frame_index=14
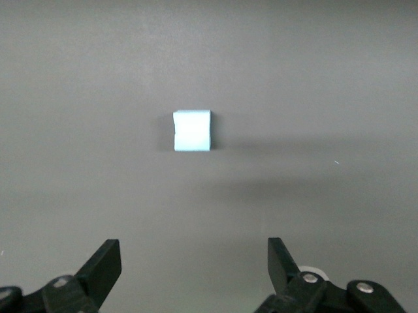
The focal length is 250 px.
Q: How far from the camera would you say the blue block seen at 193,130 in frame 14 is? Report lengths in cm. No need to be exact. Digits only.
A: 42
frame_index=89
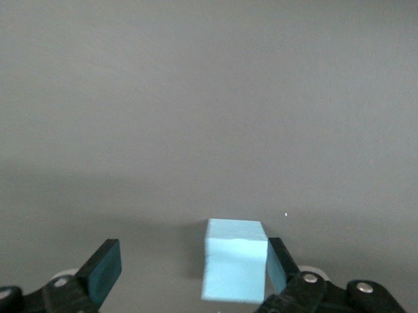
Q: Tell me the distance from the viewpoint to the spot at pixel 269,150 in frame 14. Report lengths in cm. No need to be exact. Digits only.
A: 48
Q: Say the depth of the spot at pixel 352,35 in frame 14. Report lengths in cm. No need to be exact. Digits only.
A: 42
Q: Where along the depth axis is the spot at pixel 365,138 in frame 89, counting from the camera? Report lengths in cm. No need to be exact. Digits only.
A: 28
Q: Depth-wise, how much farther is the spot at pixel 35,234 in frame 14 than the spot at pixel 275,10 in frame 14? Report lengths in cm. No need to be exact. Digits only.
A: 12
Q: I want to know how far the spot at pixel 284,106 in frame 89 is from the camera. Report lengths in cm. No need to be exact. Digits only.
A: 28
